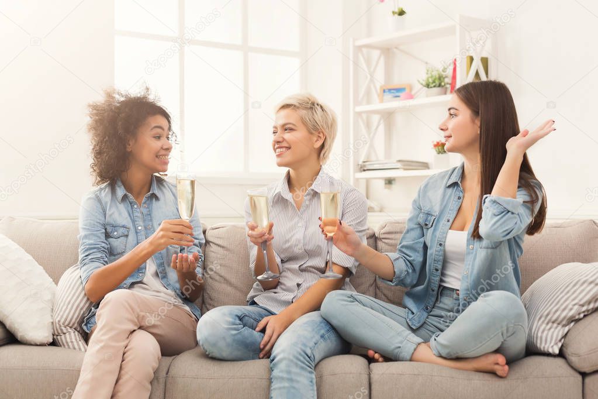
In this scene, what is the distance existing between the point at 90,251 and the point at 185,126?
7.44 feet

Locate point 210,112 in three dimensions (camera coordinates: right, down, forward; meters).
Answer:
(-0.62, -0.61, 4.23)

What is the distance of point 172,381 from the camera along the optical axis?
5.80 ft

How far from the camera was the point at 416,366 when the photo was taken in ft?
5.64

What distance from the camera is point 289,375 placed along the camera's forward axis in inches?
65.4

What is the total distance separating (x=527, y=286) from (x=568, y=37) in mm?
1692

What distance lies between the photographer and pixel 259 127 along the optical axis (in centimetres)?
434

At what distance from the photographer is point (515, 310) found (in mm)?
1657

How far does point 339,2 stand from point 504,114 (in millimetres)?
2539

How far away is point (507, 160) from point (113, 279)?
1280mm

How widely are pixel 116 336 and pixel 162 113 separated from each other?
0.88 metres

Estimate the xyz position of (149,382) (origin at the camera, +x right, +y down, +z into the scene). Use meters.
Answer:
(-0.43, 0.53, 1.74)

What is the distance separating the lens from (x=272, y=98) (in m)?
4.37

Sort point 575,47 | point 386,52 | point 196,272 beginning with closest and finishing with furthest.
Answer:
point 196,272, point 575,47, point 386,52

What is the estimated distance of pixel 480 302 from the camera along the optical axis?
1693mm

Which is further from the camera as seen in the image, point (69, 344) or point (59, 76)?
point (59, 76)

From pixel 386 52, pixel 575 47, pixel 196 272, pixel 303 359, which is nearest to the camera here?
pixel 303 359

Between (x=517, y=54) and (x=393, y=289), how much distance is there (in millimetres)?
1894

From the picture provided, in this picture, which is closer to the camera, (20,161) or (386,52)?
(20,161)

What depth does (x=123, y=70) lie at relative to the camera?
392cm

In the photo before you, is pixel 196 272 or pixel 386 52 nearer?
pixel 196 272

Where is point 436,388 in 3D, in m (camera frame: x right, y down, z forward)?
(0.38, 0.52, 1.67)

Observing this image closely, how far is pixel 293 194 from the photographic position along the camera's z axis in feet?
7.29
